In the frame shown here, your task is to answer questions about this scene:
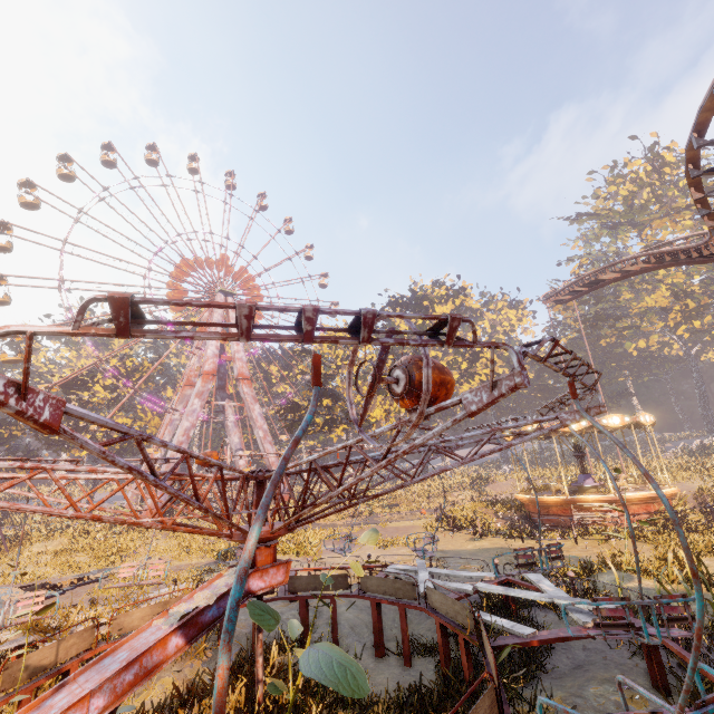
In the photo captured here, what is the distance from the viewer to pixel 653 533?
14133mm

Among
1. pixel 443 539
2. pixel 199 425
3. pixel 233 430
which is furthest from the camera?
pixel 199 425

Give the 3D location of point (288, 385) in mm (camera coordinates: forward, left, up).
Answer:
(75000, 14414, -5977)

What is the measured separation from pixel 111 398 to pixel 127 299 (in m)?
53.1

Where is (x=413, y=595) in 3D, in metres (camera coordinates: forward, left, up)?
(7.19, -1.13, -4.80)

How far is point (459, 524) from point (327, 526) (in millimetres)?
13017

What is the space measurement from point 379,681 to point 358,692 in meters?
5.84

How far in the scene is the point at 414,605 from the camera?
7.11 meters

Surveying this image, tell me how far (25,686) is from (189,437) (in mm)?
33771

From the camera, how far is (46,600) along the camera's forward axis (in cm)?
1327

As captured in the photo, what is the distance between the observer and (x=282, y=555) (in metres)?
16.5

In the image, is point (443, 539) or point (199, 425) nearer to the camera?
point (443, 539)

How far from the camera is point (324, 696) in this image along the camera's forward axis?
5.93m

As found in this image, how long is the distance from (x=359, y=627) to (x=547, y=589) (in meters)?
4.71

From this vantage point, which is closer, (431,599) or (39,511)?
(39,511)

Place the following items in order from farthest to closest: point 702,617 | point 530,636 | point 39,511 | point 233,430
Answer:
point 233,430, point 530,636, point 39,511, point 702,617

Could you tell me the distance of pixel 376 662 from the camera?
7535mm

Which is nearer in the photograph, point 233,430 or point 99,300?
point 99,300

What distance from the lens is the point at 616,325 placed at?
1959 inches

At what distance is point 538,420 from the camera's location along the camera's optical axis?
166 inches

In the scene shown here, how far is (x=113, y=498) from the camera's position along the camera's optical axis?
187ft

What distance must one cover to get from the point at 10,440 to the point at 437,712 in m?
57.3

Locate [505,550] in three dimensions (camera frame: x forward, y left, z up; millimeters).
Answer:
(14297, -5964, -7752)
